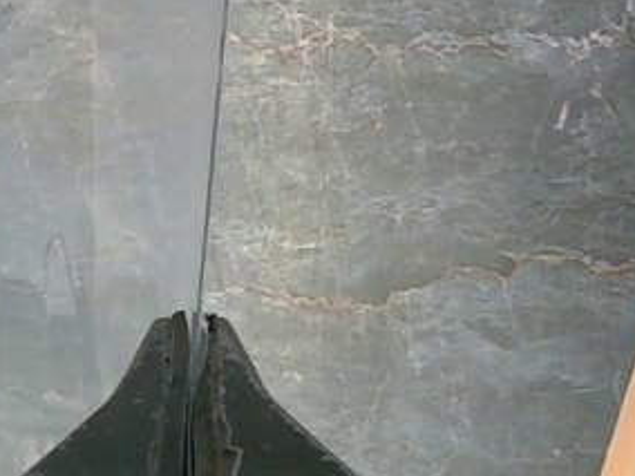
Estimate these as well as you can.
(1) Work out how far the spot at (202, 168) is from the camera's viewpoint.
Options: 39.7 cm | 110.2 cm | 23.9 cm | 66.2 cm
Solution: 23.9 cm
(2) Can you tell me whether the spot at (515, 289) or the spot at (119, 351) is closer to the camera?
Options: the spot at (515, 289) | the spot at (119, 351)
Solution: the spot at (515, 289)
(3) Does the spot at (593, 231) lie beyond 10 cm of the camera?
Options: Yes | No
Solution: Yes
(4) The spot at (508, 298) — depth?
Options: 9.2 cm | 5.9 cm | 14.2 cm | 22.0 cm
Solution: 22.0 cm
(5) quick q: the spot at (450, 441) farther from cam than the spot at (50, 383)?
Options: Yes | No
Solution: No
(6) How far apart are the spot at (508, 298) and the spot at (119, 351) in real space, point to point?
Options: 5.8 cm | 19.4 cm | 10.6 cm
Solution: 10.6 cm
